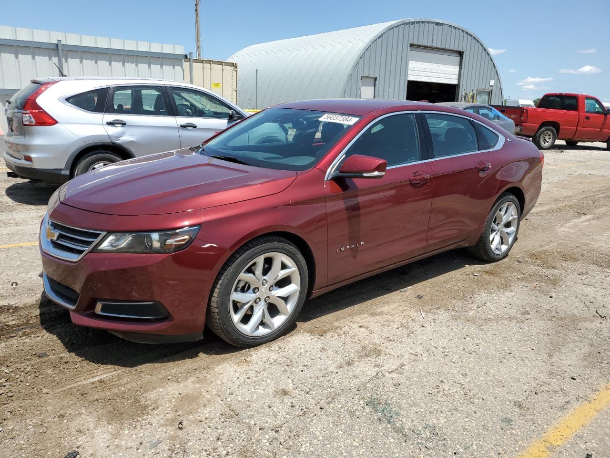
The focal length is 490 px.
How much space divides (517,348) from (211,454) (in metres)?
2.26

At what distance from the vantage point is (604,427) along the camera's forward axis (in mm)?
2674

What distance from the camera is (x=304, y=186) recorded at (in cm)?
341

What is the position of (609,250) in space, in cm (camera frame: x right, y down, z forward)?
(363, 26, 589)

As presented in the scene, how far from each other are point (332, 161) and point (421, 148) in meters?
1.07

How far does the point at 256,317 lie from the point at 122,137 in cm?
481

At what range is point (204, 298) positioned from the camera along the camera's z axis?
9.82 feet

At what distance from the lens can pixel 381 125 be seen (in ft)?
13.2

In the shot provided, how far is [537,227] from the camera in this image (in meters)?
6.92

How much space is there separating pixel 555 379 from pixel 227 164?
8.72ft

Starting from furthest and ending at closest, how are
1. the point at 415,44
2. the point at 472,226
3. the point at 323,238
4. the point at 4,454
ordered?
the point at 415,44 → the point at 472,226 → the point at 323,238 → the point at 4,454

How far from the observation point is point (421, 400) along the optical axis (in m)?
2.84

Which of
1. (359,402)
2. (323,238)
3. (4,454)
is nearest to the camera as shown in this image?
(4,454)

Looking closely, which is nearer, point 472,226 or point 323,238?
point 323,238

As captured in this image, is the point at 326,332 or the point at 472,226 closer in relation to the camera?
the point at 326,332

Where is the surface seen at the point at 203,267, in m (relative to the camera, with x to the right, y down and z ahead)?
(-0.60, 0.23, 2.93)

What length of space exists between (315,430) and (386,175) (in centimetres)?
206

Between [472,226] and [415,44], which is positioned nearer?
[472,226]

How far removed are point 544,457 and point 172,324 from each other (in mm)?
2116

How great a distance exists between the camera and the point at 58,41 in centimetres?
1294

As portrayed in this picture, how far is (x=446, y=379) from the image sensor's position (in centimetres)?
308

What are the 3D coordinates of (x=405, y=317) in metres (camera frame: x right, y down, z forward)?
(0.80, 0.70, 3.92)

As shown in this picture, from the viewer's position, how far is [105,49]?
529 inches
